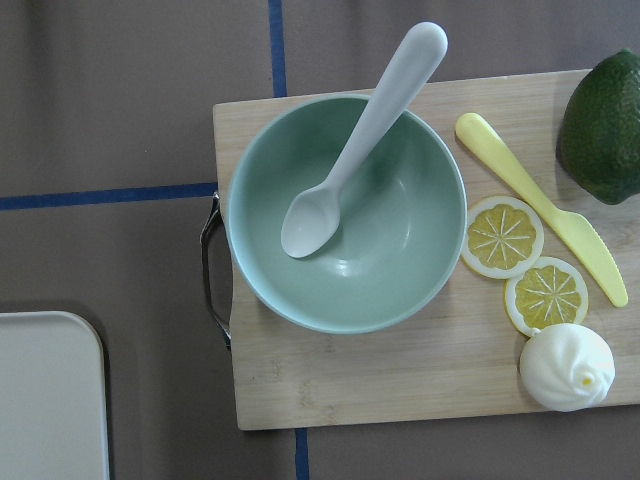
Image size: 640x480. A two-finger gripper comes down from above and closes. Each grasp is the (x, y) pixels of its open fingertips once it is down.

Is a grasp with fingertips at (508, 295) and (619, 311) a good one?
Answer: No

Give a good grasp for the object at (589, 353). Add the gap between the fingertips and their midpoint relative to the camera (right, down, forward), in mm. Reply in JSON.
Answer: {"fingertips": [[529, 414], [590, 312]], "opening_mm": 82, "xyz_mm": [164, 86, 318]}

